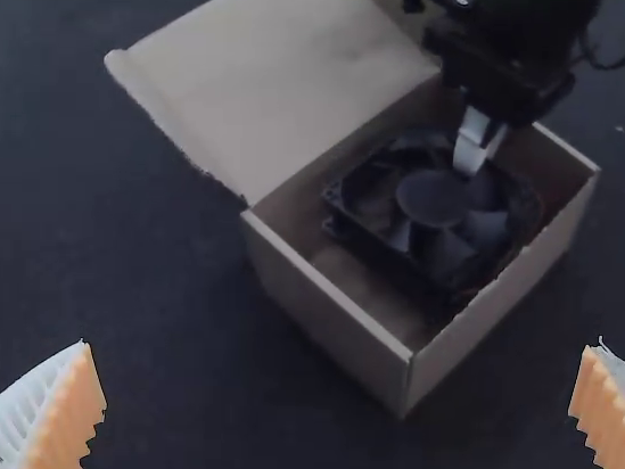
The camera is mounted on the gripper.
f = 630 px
Question: distance camera the spot at 81,89
Reply in plain English.
Answer: The depth is 55.7 centimetres.

Question: distance camera the spot at 485,16
Reply in plain English.
Answer: The depth is 26.0 centimetres.

Question: distance camera the box at 335,303
Reply in plain English.
Answer: The depth is 30.9 centimetres.

Question: distance camera the spot at 609,229
Reply in plain English.
Answer: The depth is 41.9 centimetres.

Question: distance camera the spot at 603,76
Reply in plain English.
Answer: The depth is 51.2 centimetres.

Question: distance camera the spot at 24,326
Reply in plain English.
Answer: The depth is 41.4 centimetres.

Question: What depth would a depth sensor at the camera report for the spot at 377,156? Reply in plain English.
Answer: About 36.7 centimetres.

